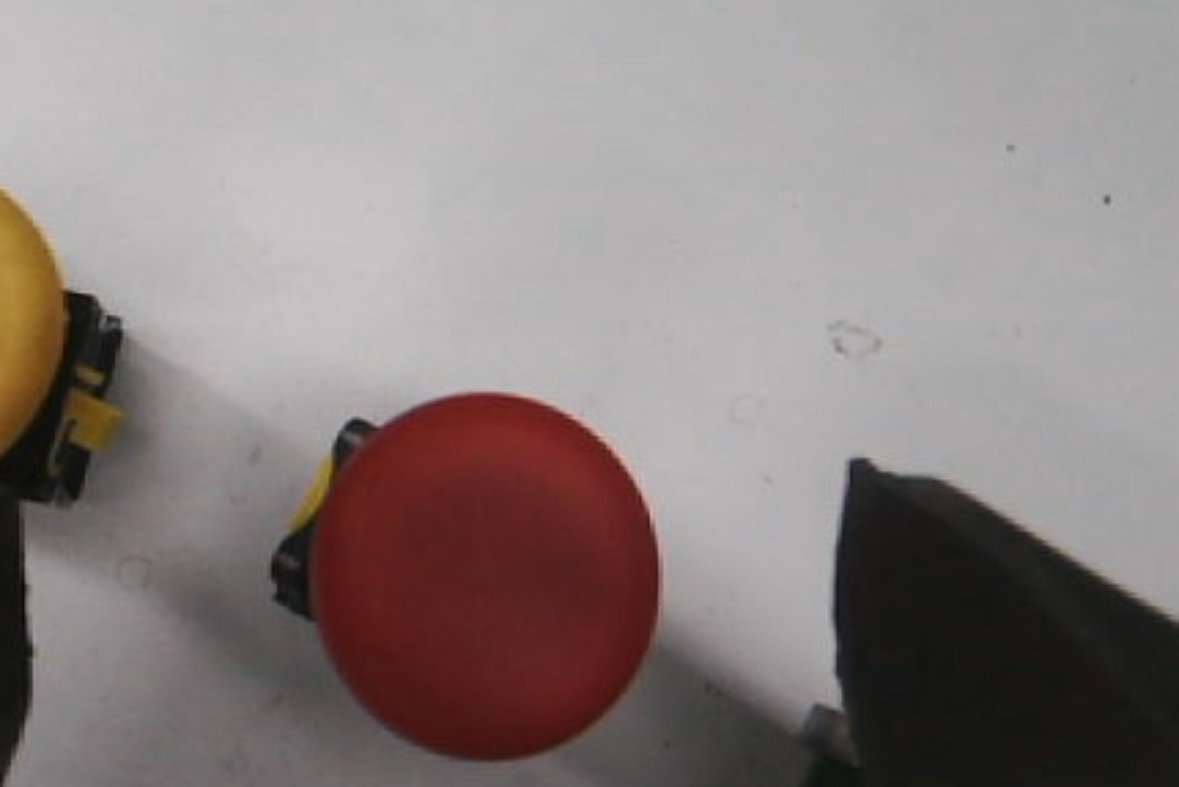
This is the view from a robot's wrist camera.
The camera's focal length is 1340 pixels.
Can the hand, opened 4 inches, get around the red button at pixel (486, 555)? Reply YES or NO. YES.
